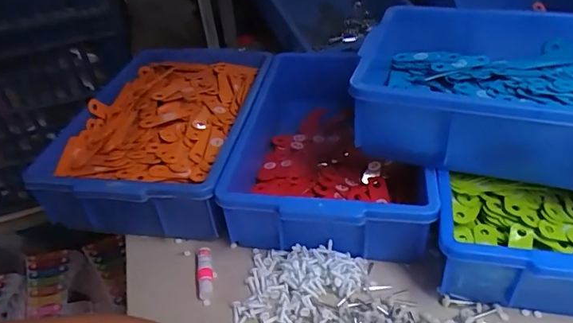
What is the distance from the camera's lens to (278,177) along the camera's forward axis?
625mm

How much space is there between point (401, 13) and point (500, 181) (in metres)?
0.272

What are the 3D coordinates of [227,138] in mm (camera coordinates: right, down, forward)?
(-79, -30, 595)

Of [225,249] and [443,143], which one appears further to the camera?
[225,249]

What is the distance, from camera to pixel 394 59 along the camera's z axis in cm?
66.3

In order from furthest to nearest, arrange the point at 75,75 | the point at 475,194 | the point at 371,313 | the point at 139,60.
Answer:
the point at 75,75 > the point at 139,60 > the point at 475,194 > the point at 371,313

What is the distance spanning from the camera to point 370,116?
484mm

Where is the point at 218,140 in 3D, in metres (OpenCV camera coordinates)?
(-0.093, -0.029, 0.608)

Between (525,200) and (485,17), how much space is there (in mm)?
289

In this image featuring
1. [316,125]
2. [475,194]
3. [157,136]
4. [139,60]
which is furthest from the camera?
[139,60]

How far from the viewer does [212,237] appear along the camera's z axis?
55.3 cm

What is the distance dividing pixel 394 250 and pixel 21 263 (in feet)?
2.907

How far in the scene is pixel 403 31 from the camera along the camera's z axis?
63.5 cm

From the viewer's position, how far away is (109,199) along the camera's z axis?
20.48 inches

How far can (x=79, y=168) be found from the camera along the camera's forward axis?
22.69 inches

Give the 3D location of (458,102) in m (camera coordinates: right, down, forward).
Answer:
(0.171, -0.059, 0.441)

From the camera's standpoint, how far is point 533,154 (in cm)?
45.0

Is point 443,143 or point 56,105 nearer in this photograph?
point 443,143

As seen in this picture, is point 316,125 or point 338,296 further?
point 316,125

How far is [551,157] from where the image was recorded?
1.468 feet

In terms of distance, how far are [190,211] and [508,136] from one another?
1.148 ft

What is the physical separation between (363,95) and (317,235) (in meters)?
0.168

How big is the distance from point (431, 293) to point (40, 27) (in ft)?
2.822
